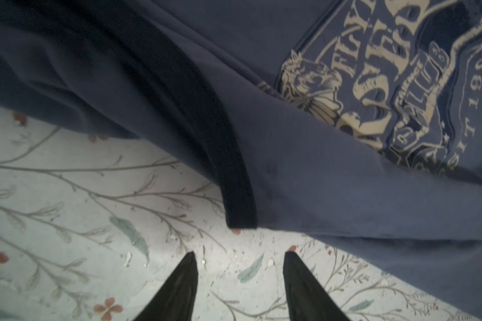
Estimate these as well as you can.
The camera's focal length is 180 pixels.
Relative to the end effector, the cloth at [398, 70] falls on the right.
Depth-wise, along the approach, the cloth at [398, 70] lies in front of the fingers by 0.091 metres.
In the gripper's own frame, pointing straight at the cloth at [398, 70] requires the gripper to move up.
